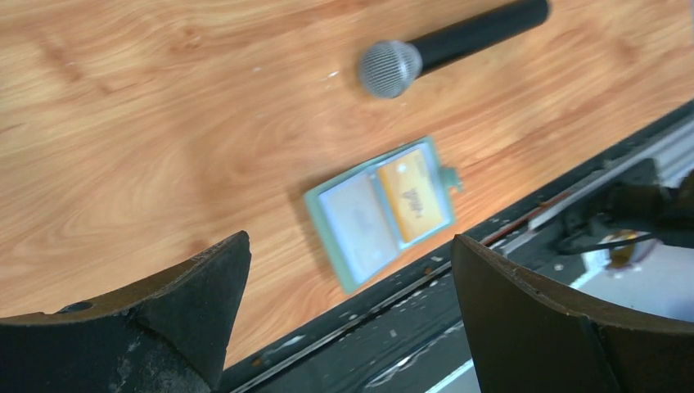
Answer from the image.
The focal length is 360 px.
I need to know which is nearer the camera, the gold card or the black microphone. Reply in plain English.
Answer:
The black microphone sits closer.
